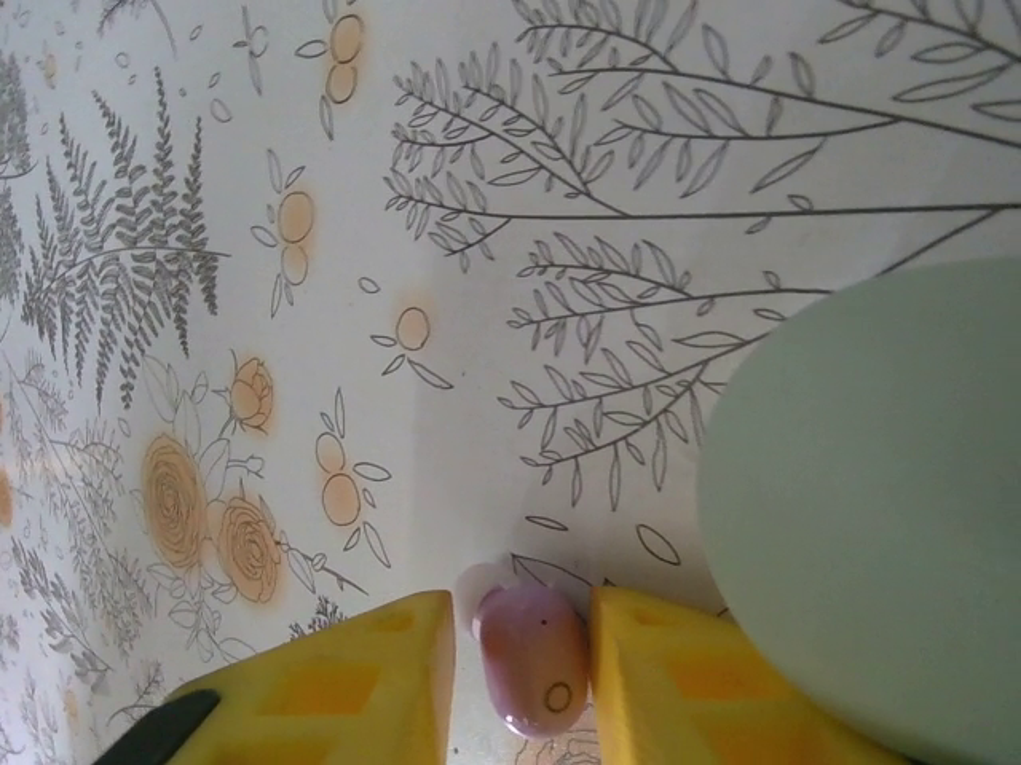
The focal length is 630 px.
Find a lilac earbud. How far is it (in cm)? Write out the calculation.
Location: (527, 628)
Edges: (503, 571), (563, 731)
Apparent size = sqrt((563 - 503)^2 + (731 - 571)^2) = 171 px
True size ≈ 2.6 cm
Depth = focal length * true size / apparent size = 630 * 2.6 / 171 = 9.6 cm
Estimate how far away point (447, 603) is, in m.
0.085
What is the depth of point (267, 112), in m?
0.138
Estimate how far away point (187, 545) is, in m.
0.176
